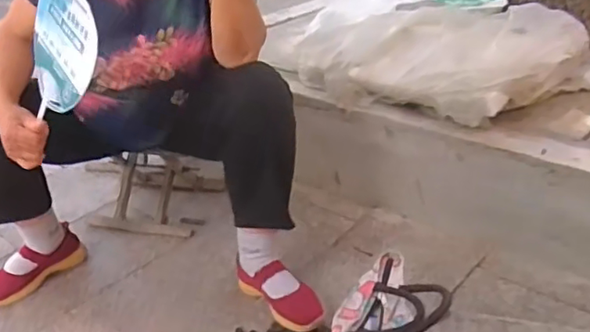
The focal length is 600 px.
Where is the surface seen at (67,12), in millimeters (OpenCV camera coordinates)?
(-335, -227, 855)

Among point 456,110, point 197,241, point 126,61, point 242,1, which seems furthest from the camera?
point 197,241

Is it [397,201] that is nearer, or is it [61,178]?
[397,201]

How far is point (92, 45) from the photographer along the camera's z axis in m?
0.827

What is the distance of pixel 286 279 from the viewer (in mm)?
1146

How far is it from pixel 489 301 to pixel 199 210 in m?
0.706

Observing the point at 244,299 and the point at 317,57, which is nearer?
the point at 244,299

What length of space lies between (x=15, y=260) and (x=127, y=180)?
33.9cm

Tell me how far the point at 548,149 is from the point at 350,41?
0.460 meters

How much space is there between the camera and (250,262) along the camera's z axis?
45.23 inches

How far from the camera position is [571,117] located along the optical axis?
4.257 feet

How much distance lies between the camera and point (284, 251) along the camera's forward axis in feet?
4.283

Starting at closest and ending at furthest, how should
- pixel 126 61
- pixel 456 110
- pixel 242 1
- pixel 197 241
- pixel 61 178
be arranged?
pixel 242 1, pixel 126 61, pixel 456 110, pixel 197 241, pixel 61 178

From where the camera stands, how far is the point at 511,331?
2.710 ft

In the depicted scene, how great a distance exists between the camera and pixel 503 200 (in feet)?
4.097

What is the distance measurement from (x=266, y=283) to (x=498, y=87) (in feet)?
1.927

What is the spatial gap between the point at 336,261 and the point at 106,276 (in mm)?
507

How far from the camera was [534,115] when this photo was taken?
4.322ft

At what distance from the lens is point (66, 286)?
125.8 cm

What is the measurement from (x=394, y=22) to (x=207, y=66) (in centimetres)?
46.6

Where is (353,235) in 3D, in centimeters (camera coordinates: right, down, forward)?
(13.0, 15.7, 136.2)

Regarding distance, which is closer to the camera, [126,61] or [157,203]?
[126,61]

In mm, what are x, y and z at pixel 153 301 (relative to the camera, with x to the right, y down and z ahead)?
(-295, 282, 1217)
